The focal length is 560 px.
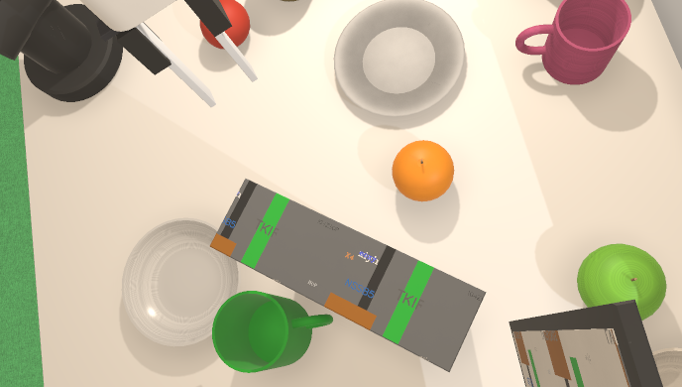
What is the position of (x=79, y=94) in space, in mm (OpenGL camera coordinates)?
(-368, 139, -777)

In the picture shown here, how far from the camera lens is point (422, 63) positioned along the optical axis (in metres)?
0.718

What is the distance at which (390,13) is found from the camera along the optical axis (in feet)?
2.408

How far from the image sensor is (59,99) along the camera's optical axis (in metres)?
0.792

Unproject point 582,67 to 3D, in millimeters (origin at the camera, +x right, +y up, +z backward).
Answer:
(271, 141, -640)

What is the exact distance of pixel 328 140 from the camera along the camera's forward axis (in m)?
0.718

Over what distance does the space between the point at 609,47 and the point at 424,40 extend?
219 mm

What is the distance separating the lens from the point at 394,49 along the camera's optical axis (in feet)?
2.392

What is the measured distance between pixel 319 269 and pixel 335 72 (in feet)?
1.262

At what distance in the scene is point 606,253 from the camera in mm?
573

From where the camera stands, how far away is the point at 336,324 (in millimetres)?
660

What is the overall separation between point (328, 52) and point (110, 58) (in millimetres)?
306

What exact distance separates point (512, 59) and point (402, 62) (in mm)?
135

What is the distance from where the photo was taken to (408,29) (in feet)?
2.402

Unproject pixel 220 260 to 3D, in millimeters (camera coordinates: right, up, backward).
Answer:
(-151, -84, -696)

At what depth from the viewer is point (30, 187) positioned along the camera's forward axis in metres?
0.777

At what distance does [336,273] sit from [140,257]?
0.396 metres
